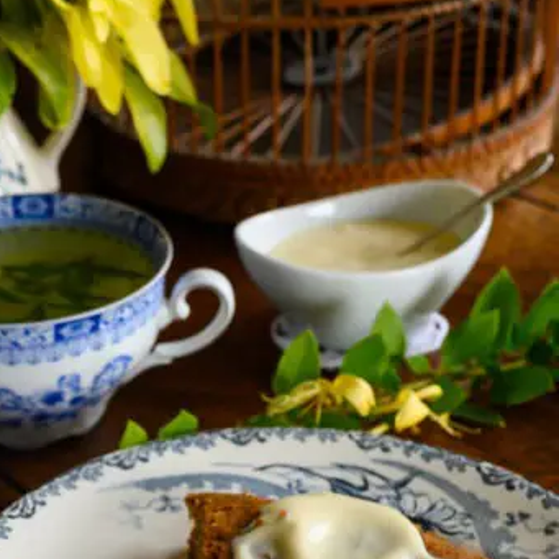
Query: ok so point [266, 322] and the blue and white teacup, which one is further away from the camera in this shot
Result: point [266, 322]
Query: ok so point [299, 522] and the silver spoon in bowl at [490, 197], which one is further away from the camera in this shot
Result: the silver spoon in bowl at [490, 197]
Query: What depth would a depth sensor at the camera report for point [13, 289]?
Result: 0.732 m
